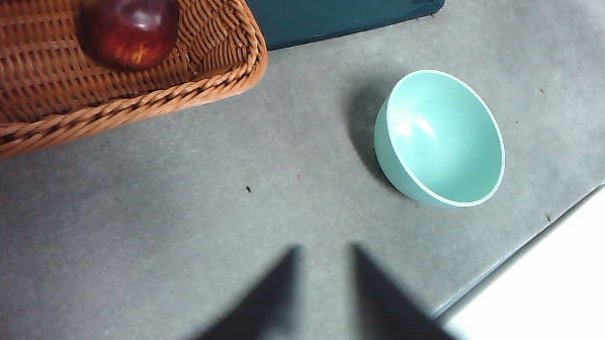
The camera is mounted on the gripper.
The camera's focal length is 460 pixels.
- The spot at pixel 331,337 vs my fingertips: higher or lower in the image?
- lower
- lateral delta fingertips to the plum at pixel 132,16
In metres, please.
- 0.117 m to the left
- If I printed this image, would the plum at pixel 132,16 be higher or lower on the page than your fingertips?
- higher
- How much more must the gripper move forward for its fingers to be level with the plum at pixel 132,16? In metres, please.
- around 0.180 m
